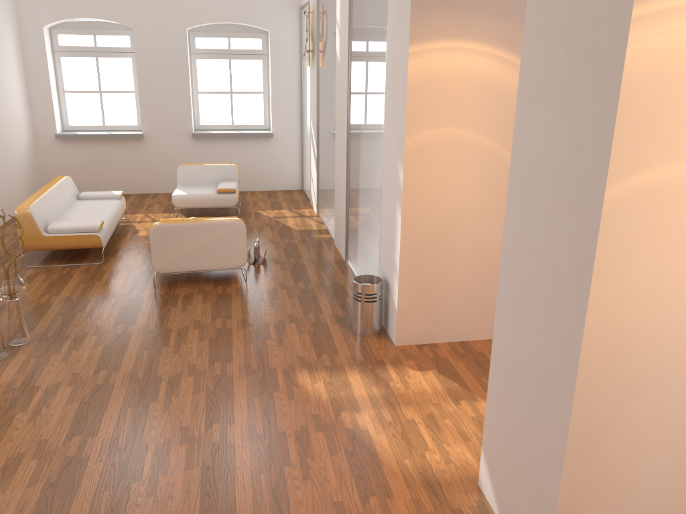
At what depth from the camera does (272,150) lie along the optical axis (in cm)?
1018

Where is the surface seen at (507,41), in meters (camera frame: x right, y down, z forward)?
(1.14, -1.49, 4.12)

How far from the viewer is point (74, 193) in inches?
309

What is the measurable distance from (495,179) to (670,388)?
7.87ft

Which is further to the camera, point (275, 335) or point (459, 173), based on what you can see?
point (275, 335)

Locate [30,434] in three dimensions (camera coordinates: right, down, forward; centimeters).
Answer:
(-185, 105, 352)

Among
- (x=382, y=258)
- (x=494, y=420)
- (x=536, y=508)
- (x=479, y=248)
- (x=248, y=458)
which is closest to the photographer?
(x=536, y=508)

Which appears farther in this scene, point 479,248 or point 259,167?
point 259,167

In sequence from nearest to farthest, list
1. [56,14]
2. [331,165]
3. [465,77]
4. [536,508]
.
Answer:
[536,508], [465,77], [331,165], [56,14]

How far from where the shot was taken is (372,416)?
12.3ft

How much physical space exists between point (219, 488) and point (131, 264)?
394cm

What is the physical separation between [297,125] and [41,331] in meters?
6.23

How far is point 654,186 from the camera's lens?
6.54 feet

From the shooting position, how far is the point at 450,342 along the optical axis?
15.6ft

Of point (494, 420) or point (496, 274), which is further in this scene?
point (496, 274)

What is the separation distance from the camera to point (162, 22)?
927 cm

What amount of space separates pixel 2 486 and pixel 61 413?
68 cm

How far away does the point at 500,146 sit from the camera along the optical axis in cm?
434

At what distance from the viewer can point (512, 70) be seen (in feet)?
13.7

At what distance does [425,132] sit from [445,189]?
45 centimetres

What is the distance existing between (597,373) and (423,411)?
1.77 m

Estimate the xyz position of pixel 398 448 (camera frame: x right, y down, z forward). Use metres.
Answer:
(0.32, 1.11, 3.44)

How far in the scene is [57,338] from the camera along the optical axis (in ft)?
15.5
